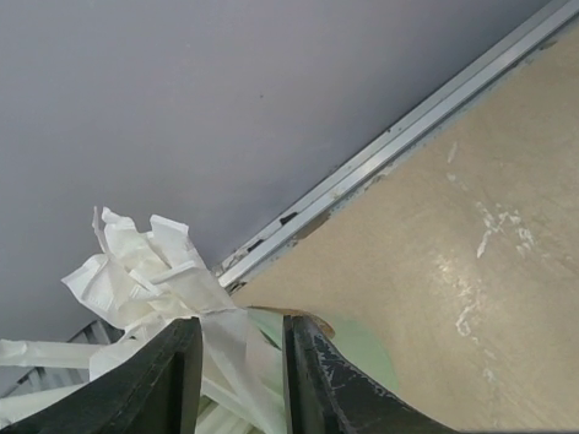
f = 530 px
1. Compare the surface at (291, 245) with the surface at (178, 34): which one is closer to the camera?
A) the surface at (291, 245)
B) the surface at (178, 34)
B)
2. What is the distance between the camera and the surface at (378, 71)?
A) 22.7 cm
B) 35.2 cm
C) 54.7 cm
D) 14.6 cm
B)
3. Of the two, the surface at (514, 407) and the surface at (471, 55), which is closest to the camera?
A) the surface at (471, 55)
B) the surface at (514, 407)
B)
